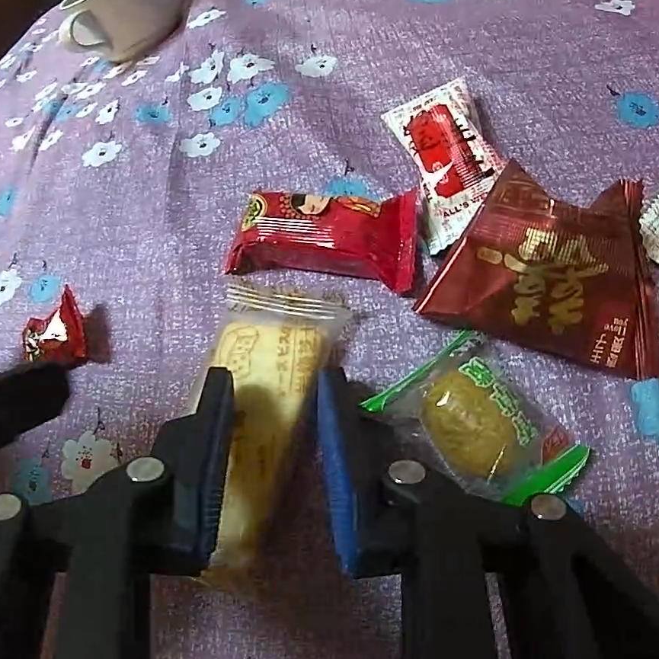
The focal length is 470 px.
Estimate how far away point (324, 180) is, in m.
0.167
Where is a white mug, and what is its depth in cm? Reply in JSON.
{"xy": [126, 9], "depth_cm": 28.4}
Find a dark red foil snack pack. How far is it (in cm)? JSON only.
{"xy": [346, 236], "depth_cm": 13.9}
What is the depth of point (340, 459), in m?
0.084
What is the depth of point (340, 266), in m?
0.142
